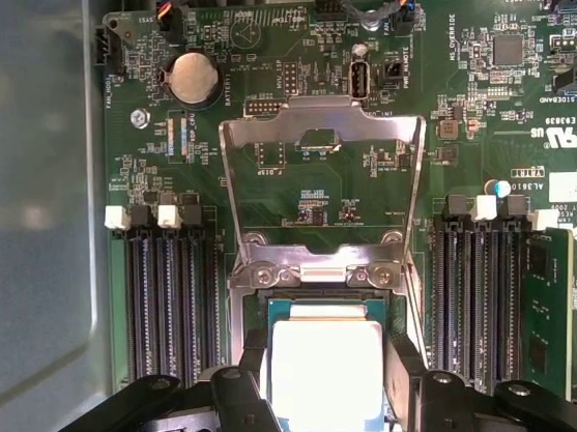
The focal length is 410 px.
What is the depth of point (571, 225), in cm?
15.7
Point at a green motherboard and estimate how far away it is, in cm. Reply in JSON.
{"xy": [478, 62], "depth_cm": 15.7}
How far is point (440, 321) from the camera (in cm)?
16.0
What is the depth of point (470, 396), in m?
0.104
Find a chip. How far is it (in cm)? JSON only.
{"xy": [508, 45], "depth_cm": 15.6}
